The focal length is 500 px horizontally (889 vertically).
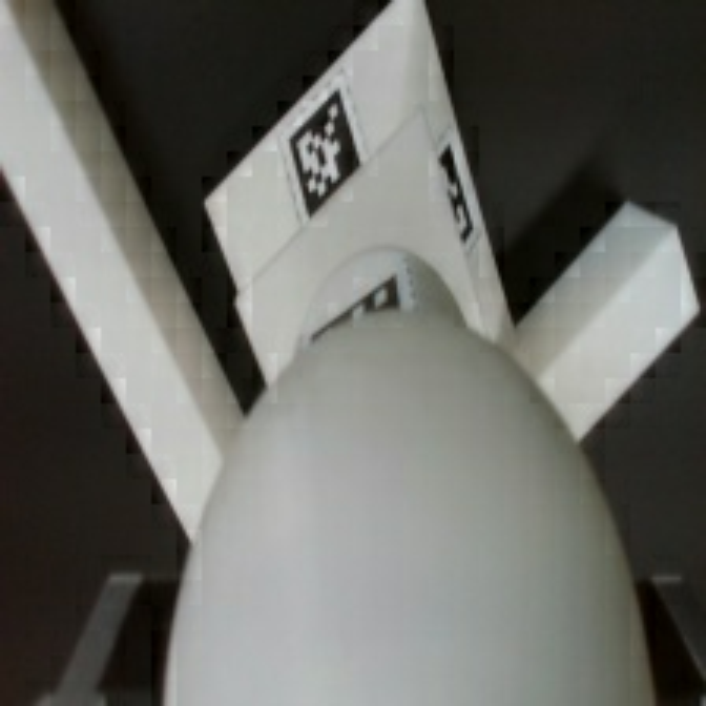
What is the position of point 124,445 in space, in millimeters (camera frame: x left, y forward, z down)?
(94, 201, 22)

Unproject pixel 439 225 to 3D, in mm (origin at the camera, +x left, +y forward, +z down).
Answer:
(-23, 139, -19)

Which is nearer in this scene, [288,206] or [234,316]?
[288,206]

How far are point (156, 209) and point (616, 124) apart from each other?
0.566 ft

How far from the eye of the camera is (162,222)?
185mm

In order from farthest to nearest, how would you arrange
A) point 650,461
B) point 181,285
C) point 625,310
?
1. point 650,461
2. point 181,285
3. point 625,310

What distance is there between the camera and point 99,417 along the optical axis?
19.8 centimetres

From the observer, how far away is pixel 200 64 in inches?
6.94

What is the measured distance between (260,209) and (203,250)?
2.9 centimetres

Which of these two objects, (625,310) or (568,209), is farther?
(568,209)

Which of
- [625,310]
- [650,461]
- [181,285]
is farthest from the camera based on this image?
[650,461]

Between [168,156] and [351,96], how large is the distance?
0.224 feet

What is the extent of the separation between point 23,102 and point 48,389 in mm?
71

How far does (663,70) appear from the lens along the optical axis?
0.185 meters

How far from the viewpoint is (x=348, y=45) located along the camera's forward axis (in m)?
0.177

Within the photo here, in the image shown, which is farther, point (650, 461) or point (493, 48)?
point (650, 461)

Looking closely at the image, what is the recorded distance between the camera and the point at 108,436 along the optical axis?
19.9 cm

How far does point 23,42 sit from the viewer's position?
0.146 metres

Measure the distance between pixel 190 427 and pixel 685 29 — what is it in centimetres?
19.6

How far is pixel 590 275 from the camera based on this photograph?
183 millimetres

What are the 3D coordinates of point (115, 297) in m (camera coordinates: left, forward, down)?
(0.078, 0.161, -0.009)

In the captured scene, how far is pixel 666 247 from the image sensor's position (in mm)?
166
